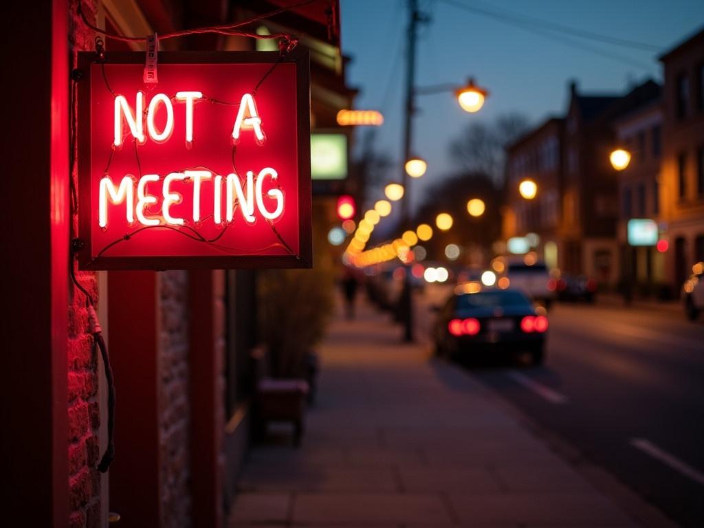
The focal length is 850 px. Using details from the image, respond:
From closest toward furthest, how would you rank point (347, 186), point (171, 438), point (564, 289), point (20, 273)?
point (20, 273) < point (171, 438) < point (347, 186) < point (564, 289)

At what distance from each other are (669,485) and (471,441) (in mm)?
2360

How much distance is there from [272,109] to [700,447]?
7.59 metres

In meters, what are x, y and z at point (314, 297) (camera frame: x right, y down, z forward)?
(-0.57, 0.51, 12.99)

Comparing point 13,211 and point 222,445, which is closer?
point 13,211

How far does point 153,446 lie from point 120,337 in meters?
0.60

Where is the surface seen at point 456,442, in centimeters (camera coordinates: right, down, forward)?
(117, 199, 951)

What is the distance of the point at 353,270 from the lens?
33500mm

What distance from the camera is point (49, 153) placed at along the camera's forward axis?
8.88 ft

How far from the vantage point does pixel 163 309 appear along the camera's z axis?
491 centimetres

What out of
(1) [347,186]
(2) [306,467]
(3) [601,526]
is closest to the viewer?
(3) [601,526]

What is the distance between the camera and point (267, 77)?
353cm

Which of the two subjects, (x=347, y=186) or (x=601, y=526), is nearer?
(x=601, y=526)

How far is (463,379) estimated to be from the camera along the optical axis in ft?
49.4

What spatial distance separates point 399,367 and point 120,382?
41.8ft

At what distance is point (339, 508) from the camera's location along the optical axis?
6.85 metres

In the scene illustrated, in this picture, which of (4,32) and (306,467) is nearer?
(4,32)

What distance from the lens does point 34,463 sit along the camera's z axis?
8.57 ft

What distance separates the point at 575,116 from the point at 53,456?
59.1 meters

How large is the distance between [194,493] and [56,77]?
3.73 meters

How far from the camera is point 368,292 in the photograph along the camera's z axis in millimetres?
49062

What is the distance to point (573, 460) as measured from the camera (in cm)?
884

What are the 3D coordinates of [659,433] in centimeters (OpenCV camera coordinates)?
(366, 202, 1012)
